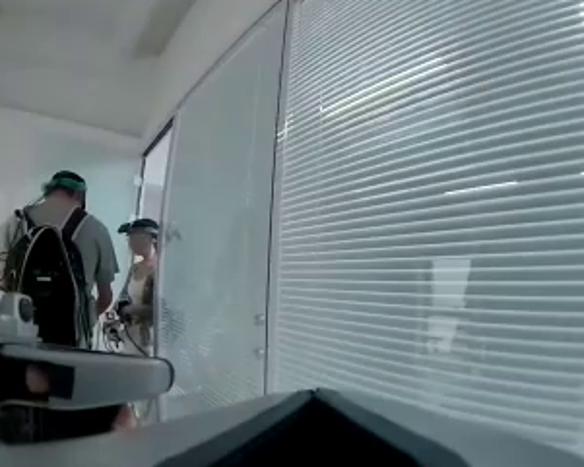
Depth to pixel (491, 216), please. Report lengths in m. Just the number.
0.408

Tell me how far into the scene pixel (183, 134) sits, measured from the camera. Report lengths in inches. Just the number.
62.3

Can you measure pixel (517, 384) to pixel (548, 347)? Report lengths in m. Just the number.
0.075

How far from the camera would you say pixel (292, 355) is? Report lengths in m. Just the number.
0.707

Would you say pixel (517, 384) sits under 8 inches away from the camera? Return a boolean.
false

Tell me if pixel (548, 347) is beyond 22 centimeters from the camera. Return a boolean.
true

